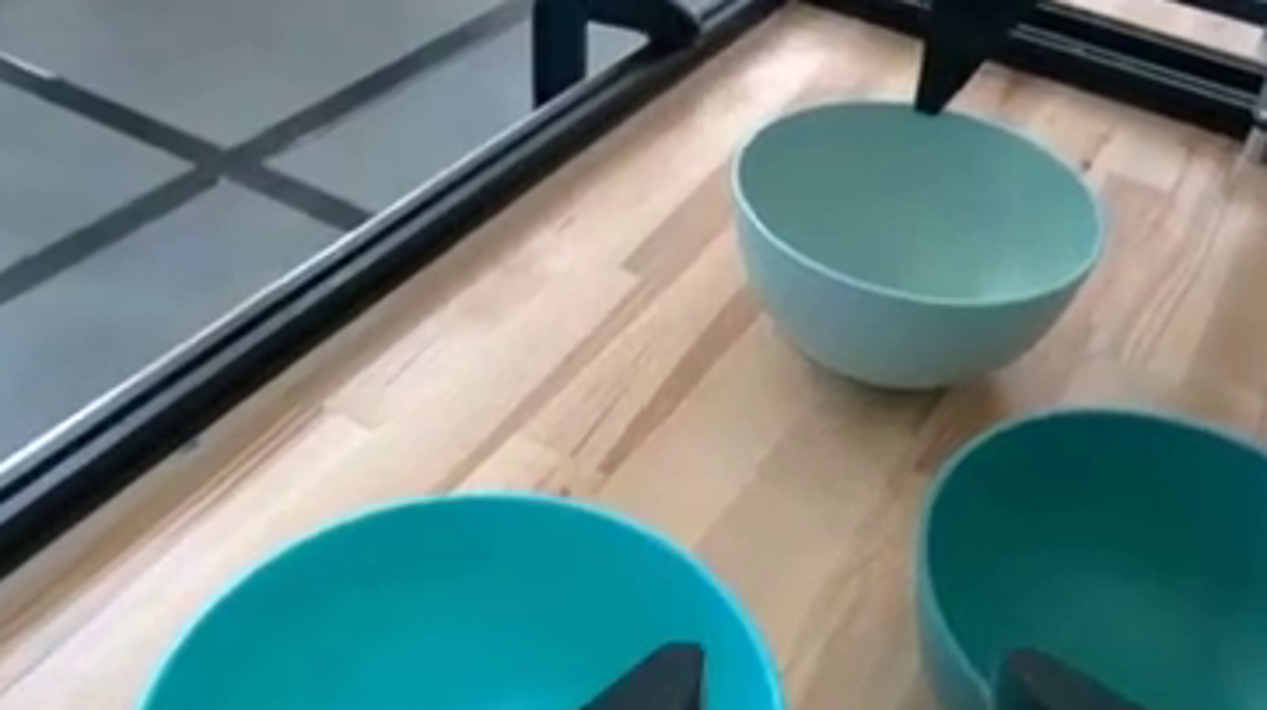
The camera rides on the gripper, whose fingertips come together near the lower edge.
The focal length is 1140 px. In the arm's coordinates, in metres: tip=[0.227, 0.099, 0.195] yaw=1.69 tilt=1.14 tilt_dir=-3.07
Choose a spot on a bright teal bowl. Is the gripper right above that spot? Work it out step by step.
Bright teal bowl: at (400, 652)
Going straight down, the gripper lands: below the image
Offset right in the image ≈ -0.096 m
Offset up in the image ≈ 0.129 m
Image right, in the arm's axes = (cos(yaw), sin(yaw)) = (cos(1.69), sin(1.69)) = (-0.119, 0.993)
Image up, in the arm's axes = (-sin(yaw), cos(yaw)) = (-0.993, -0.119)
Move = offset right × image right + offset up × image up = -0.096 × (-0.119, 0.993) + 0.129 × (-0.993, -0.119) = (-0.117, -0.111) m
Goal = tip + move = (0.227, 0.099) + (-0.117, -0.111) = (0.110, -0.012) m
Distance to move = √((-0.117)² + (-0.111)²) = 0.161 m
Lined up (within 0.02 m)? 0.161 ≥ 0.02, so no
